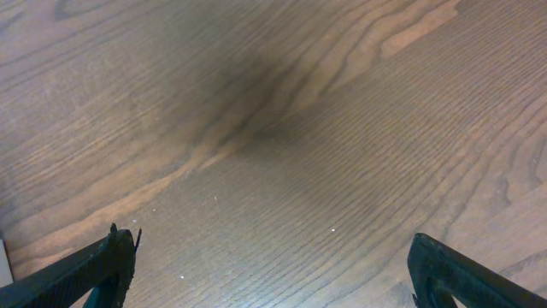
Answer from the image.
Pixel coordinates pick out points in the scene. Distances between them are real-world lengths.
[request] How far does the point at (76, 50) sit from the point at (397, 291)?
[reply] around 16.3 inches
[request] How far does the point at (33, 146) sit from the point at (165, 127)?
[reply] around 5.6 inches
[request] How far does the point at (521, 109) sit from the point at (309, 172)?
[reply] around 8.6 inches
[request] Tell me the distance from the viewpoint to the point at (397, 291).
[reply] around 9.4 inches
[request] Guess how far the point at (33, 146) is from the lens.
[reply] around 11.3 inches
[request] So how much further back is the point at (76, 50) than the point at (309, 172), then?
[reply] around 1.8 inches
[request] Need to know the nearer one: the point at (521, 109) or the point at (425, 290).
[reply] the point at (425, 290)
